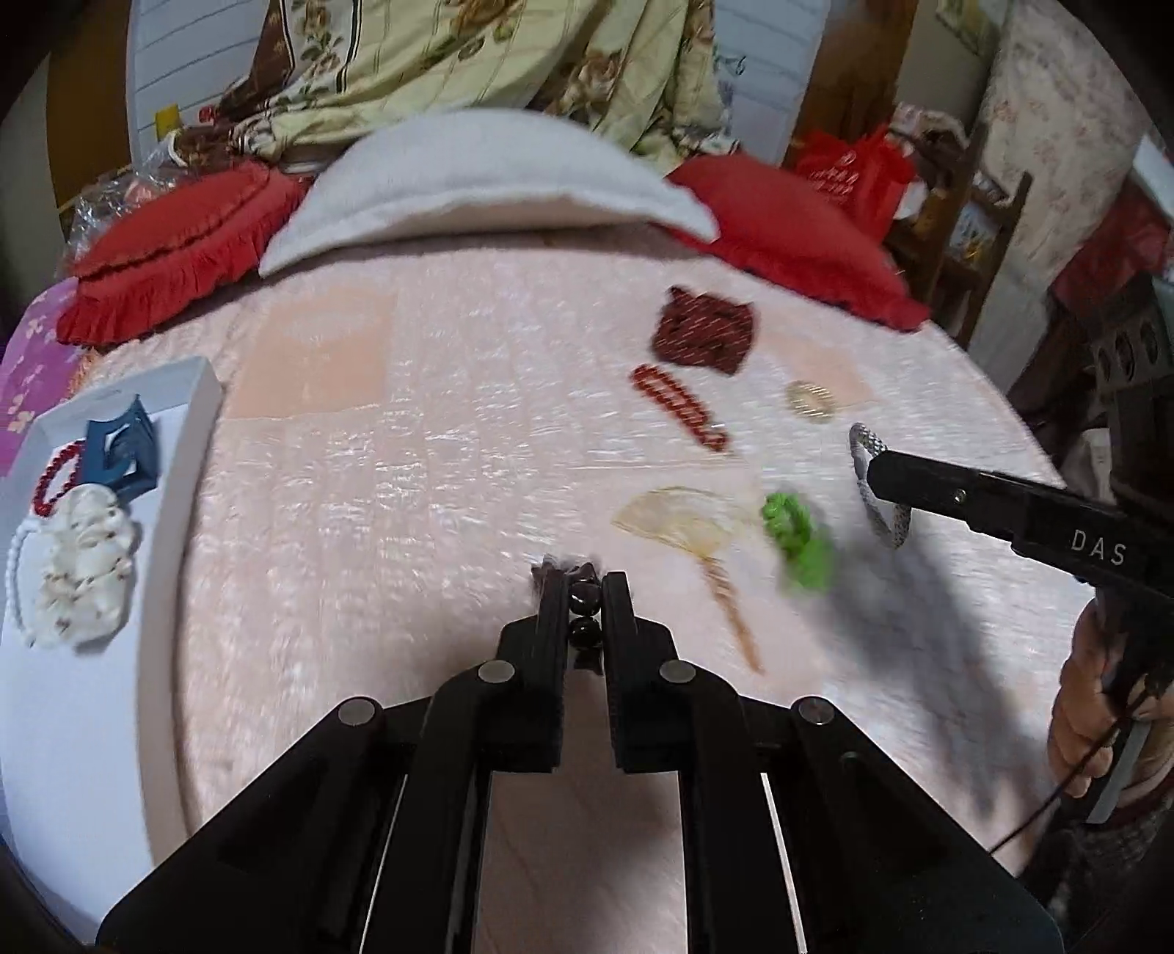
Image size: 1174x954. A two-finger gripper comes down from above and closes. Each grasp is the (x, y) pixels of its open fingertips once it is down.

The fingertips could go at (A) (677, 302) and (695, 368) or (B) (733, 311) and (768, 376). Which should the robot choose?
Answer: A

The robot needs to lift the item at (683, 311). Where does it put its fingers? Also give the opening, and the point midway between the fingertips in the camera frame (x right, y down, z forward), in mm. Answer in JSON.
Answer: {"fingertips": [[657, 304], [747, 367]], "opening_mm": 89, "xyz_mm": [90, -109, 317]}

